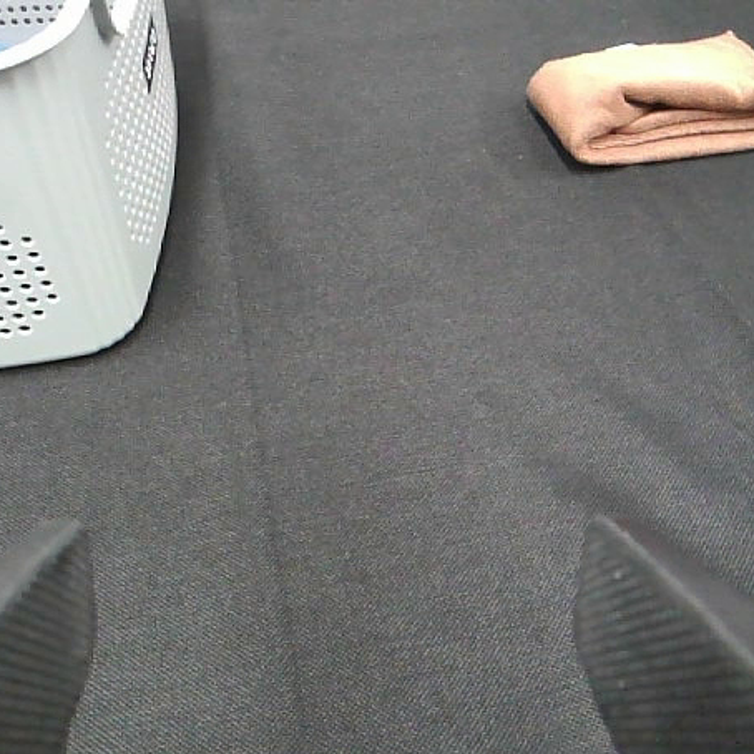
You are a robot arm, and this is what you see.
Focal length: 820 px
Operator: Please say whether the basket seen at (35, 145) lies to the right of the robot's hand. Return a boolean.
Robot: false
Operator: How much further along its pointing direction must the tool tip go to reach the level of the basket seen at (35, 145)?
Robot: It's 0.275 metres.
